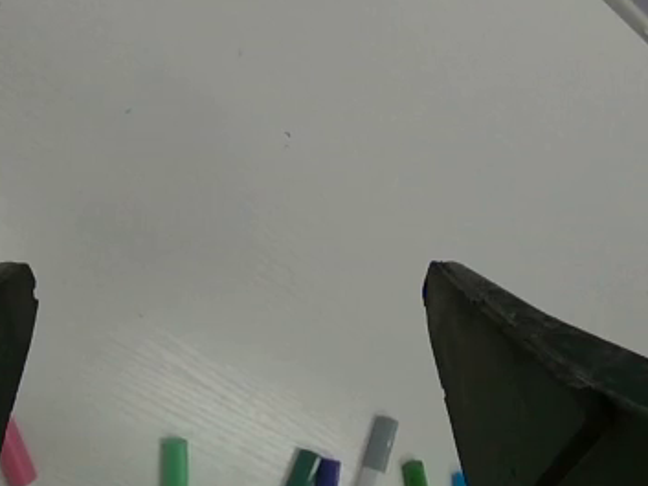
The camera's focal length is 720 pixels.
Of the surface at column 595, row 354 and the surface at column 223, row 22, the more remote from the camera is the surface at column 223, row 22.
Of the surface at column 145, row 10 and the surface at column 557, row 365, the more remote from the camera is the surface at column 145, row 10.
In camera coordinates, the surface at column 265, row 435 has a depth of 38.6 centimeters.
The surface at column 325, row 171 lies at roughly 42.5 centimeters from the camera.
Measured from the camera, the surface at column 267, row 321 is 39.4 centimeters away.
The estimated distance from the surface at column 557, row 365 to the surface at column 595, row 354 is 0.8 centimeters.
